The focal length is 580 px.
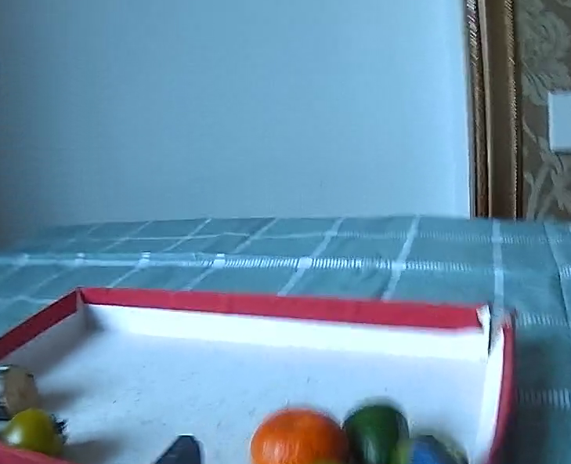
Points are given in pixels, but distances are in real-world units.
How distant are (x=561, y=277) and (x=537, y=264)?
0.04m

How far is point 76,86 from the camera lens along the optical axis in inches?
37.66

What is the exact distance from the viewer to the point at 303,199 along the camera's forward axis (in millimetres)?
976

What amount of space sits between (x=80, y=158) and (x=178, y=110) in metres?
0.20

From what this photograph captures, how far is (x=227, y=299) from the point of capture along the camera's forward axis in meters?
0.41

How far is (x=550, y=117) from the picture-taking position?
84.0 centimetres

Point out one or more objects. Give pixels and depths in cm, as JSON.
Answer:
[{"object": "box", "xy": [501, 404], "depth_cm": 25.3}]

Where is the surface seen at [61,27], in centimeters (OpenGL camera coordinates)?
(-39.0, 36.7, -93.4)

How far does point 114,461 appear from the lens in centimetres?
28.5

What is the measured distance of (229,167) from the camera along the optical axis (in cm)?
97.3

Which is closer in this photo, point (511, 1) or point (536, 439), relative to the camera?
point (536, 439)

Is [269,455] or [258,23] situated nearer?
[269,455]

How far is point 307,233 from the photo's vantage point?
67.0 cm

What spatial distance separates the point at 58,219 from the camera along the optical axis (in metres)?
1.01

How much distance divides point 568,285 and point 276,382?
274 mm

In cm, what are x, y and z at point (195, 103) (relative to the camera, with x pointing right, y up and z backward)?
(-14.9, 21.6, -95.2)

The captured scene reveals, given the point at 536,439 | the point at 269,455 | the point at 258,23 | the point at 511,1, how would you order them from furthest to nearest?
the point at 258,23
the point at 511,1
the point at 536,439
the point at 269,455

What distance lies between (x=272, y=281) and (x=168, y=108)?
52.4 centimetres
